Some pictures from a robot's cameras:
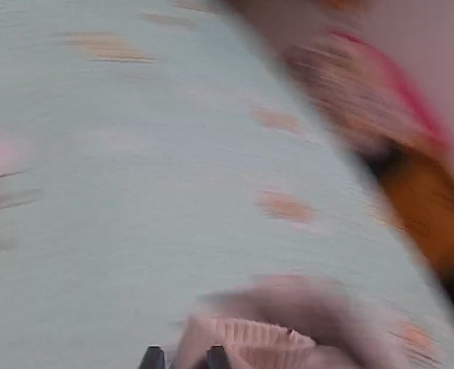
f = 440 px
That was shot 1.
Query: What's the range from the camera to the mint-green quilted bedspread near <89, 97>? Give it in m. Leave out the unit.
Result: 0.50
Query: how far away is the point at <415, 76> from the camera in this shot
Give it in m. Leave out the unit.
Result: 2.36
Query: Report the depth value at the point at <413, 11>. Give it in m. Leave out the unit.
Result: 2.43
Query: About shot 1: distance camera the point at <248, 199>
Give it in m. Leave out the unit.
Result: 0.61
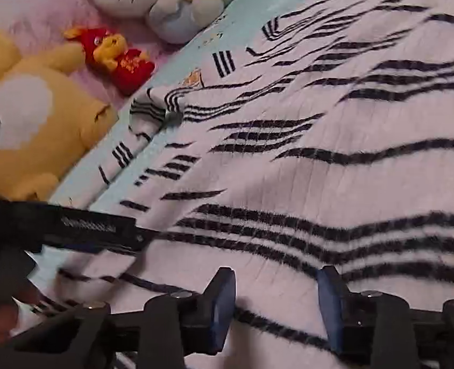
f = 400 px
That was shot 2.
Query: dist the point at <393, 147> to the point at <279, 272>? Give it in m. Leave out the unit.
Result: 0.07
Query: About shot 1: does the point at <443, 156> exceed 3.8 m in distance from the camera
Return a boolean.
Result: false
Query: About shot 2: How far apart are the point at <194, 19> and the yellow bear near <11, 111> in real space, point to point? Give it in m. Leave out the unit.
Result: 0.75
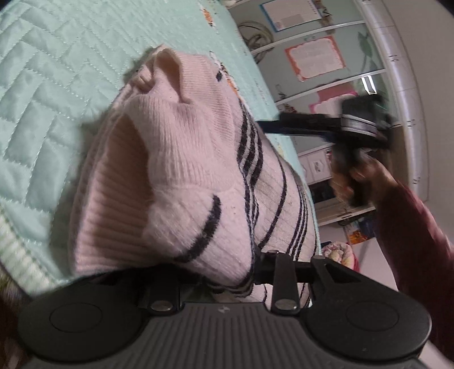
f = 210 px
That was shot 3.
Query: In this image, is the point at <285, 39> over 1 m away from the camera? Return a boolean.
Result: true
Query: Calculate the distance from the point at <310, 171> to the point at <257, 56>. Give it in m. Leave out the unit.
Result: 1.60
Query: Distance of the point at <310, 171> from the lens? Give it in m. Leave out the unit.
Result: 2.57
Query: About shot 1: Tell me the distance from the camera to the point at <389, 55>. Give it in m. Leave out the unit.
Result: 2.49
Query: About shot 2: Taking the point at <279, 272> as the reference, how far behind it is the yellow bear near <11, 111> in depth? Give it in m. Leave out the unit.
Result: 0.77
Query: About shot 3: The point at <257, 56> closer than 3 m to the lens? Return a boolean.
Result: true
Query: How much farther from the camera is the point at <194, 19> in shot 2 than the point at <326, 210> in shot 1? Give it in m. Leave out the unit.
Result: 0.57
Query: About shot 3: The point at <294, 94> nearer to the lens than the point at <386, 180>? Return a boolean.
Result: false
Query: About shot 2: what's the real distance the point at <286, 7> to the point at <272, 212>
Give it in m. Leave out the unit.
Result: 0.59
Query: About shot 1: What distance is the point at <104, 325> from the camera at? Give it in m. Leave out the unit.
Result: 0.29
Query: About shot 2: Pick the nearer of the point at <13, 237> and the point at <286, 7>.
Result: point at <13, 237>
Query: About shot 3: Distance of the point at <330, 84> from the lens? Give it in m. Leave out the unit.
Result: 2.03
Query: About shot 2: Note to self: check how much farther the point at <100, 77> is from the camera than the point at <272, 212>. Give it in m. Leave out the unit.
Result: 1.16
